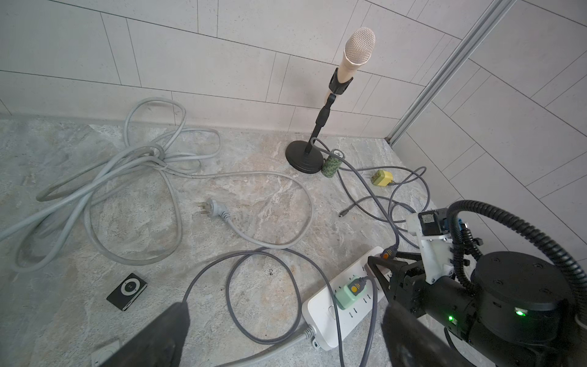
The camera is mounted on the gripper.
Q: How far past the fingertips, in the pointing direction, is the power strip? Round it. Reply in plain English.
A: The approach depth from the fingertips to the power strip is about 16 centimetres.
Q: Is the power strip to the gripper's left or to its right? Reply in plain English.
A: To reach the power strip, the hand has to go right.
